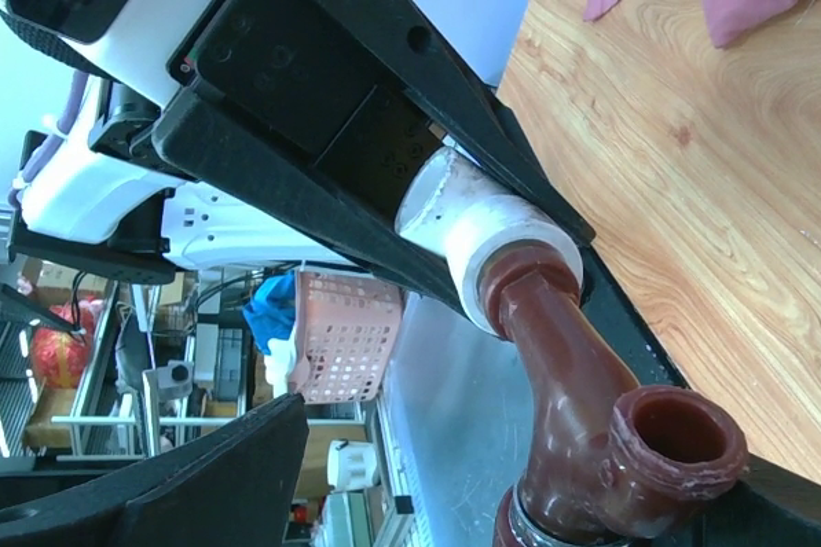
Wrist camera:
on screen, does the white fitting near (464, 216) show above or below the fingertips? above
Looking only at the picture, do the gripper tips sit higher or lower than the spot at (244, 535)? higher
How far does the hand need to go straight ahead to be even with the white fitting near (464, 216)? 0.061 m
